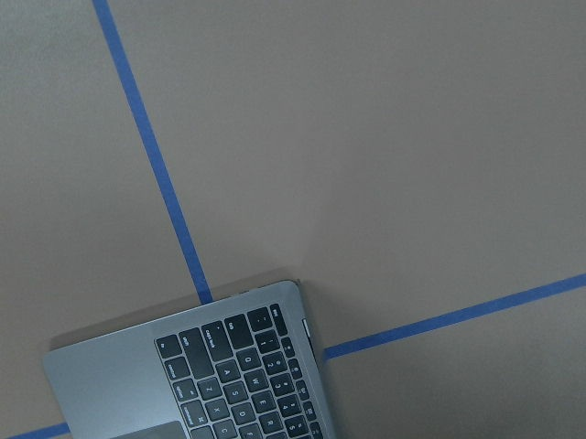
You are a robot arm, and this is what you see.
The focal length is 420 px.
Question: What's the camera depth reading for the spot at pixel 270,47? Measure in millimetres.
Answer: About 304 millimeters.

Question: Quick sanity check: the spot at pixel 500,161 more than 100 millimeters out from the camera? Yes or no?
Answer: Yes.

Question: I want to know how far the spot at pixel 73,138 is from the camera. Measure in millimetres.
Answer: About 315 millimeters.

Question: Please give distance of the spot at pixel 582,246 from the spot at pixel 481,207. Measure in millimetres.
Answer: About 88 millimeters.

Question: Depth of the spot at pixel 481,207 from the viewer? Measure in millimetres.
Answer: About 324 millimeters.

Question: Distance from camera to the spot at pixel 283,217: does it exceed 200 millimeters? Yes or no?
Answer: Yes.

Question: Camera distance of the spot at pixel 191,184? Measure in millimetres.
Answer: About 320 millimeters.

